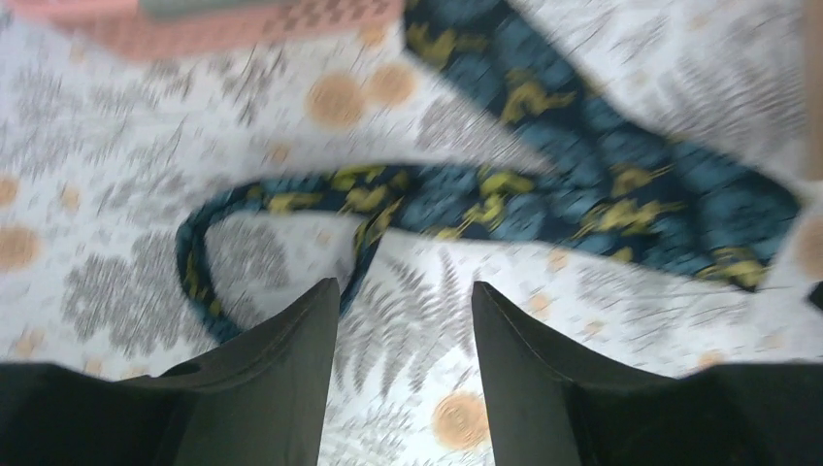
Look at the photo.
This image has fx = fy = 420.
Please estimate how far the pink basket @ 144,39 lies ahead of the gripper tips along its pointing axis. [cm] Around 17.1 cm to go.
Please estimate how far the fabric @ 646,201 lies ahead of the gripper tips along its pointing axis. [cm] Around 10.6 cm to go.
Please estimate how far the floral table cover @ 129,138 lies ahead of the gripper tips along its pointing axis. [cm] Around 15.3 cm to go.
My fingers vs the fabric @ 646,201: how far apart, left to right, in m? 0.151 m right to line up with the fabric @ 646,201.
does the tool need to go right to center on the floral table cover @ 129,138 No.
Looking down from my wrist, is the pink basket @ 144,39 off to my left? Yes.
